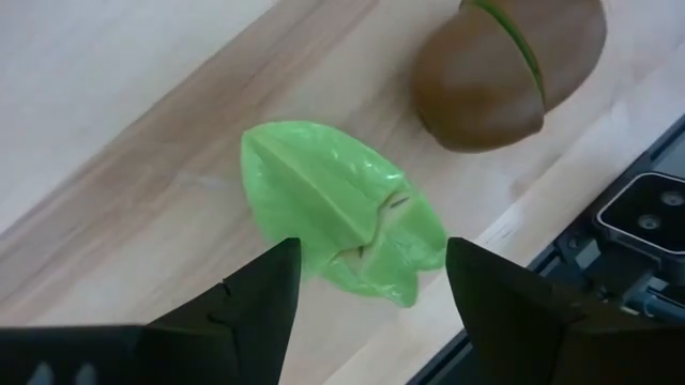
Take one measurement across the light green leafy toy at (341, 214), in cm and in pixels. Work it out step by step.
Physical span ~ 7.6 cm
Opposite edges: (242, 138), (418, 274)
Span in the image = sqrt((418 - 242)**2 + (274 - 138)**2) = 222 px
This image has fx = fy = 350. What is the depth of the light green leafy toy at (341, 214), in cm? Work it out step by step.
Distance = focal length * physical span / span in the image = 350 * 7.6 / 222 = 12.0 cm
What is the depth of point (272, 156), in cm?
11.0
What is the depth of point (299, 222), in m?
0.116
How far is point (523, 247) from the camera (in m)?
0.191
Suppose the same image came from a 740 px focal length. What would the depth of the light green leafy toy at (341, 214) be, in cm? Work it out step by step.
Distance = focal length * physical span / span in the image = 740 * 7.6 / 222 = 25.3 cm
